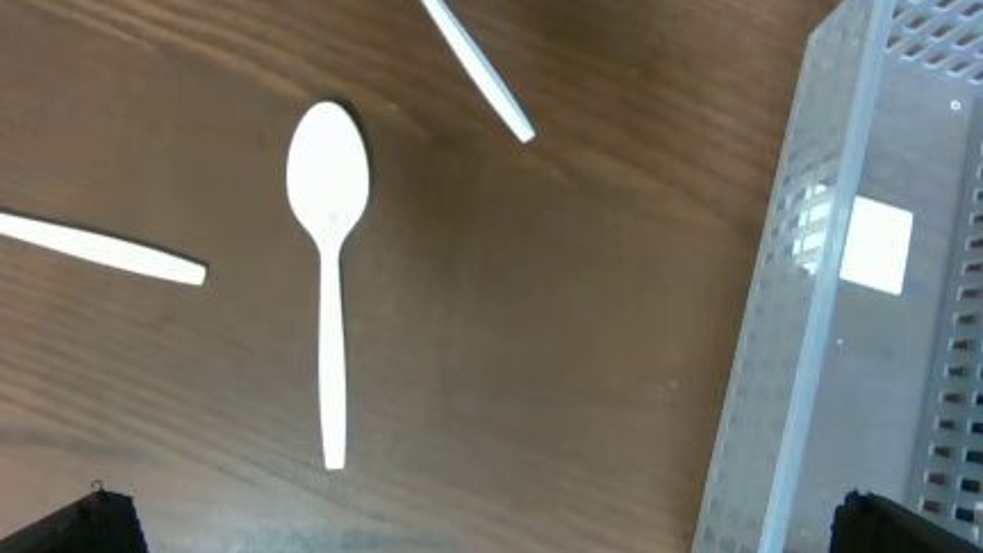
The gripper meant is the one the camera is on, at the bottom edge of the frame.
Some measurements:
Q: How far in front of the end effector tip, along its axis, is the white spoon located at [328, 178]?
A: 26.3 cm.
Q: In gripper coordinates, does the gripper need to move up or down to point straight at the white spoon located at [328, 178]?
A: Down.
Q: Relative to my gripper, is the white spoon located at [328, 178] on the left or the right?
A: Left.
